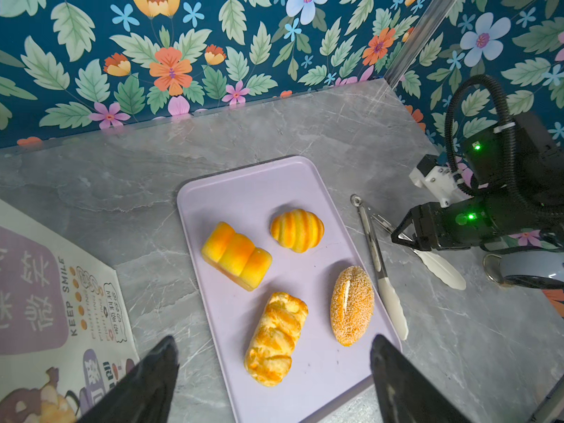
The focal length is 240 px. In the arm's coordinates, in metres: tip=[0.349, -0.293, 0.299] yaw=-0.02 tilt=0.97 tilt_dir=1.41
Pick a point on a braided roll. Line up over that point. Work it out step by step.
Braided roll: at (276, 338)
Where the gripper would land: (238, 346)
Gap right in the picture ≈ 0.046 m
Gap up in the picture ≈ 0.008 m
Picture right, in the arm's axes = (cos(yaw), sin(yaw)) = (cos(-0.02), sin(-0.02)) = (1.000, -0.020)
Picture up, in the arm's axes = (-sin(yaw), cos(yaw)) = (0.020, 1.000)
Move = gap right × picture right + gap up × picture up = 0.046 × (1.000, -0.020) + 0.008 × (0.020, 1.000) = (0.046, 0.007) m
Target = tip + move = (0.349, -0.293) + (0.046, 0.007) = (0.395, -0.286) m
Distance to move = √(0.046² + 0.007²) = 0.047 m
Lined up before moving (within 0.02 m)? 0.047 ≥ 0.02, so no
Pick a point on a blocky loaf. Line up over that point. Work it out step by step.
Blocky loaf: at (236, 256)
Where the gripper would land: (238, 346)
Gap right in the picture ≈ -0.015 m
Gap up in the picture ≈ 0.098 m
Picture right, in the arm's axes = (cos(yaw), sin(yaw)) = (cos(-0.02), sin(-0.02)) = (1.000, -0.020)
Picture up, in the arm's axes = (-sin(yaw), cos(yaw)) = (0.020, 1.000)
Move = gap right × picture right + gap up × picture up = -0.015 × (1.000, -0.020) + 0.098 × (0.020, 1.000) = (-0.013, 0.098) m
Target = tip + move = (0.349, -0.293) + (-0.013, 0.098) = (0.336, -0.195) m
Distance to move = √((-0.013)² + 0.098²) = 0.099 m
Lined up before moving (within 0.02 m)? 0.099 ≥ 0.02, so no
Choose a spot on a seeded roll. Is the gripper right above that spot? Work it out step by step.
Seeded roll: at (352, 306)
Where the gripper would land: (238, 346)
Gap right in the picture ≈ 0.159 m
Gap up in the picture ≈ 0.048 m
Picture right, in the arm's axes = (cos(yaw), sin(yaw)) = (cos(-0.02), sin(-0.02)) = (1.000, -0.020)
Picture up, in the arm's axes = (-sin(yaw), cos(yaw)) = (0.020, 1.000)
Move = gap right × picture right + gap up × picture up = 0.159 × (1.000, -0.020) + 0.048 × (0.020, 1.000) = (0.160, 0.045) m
Target = tip + move = (0.349, -0.293) + (0.160, 0.045) = (0.509, -0.248) m
Distance to move = √(0.160² + 0.045²) = 0.166 m
Lined up (within 0.02 m)? 0.166 ≥ 0.02, so no
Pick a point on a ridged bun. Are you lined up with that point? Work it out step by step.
Ridged bun: at (297, 230)
Where the gripper would land: (238, 346)
Gap right in the picture ≈ 0.080 m
Gap up in the picture ≈ 0.156 m
Picture right, in the arm's axes = (cos(yaw), sin(yaw)) = (cos(-0.02), sin(-0.02)) = (1.000, -0.020)
Picture up, in the arm's axes = (-sin(yaw), cos(yaw)) = (0.020, 1.000)
Move = gap right × picture right + gap up × picture up = 0.080 × (1.000, -0.020) + 0.156 × (0.020, 1.000) = (0.083, 0.154) m
Target = tip + move = (0.349, -0.293) + (0.083, 0.154) = (0.432, -0.139) m
Distance to move = √(0.083² + 0.154²) = 0.175 m
Lined up (within 0.02 m)? 0.175 ≥ 0.02, so no
